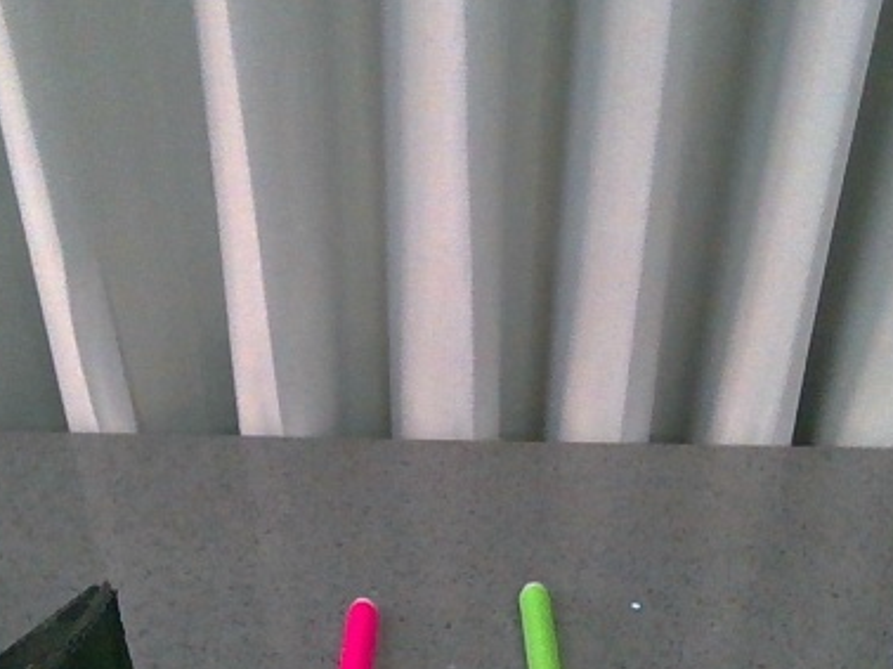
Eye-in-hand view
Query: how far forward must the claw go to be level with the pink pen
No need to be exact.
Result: Something like 0.26 m.
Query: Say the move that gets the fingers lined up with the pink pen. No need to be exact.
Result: 0.04 m left and 0.26 m down, roughly.
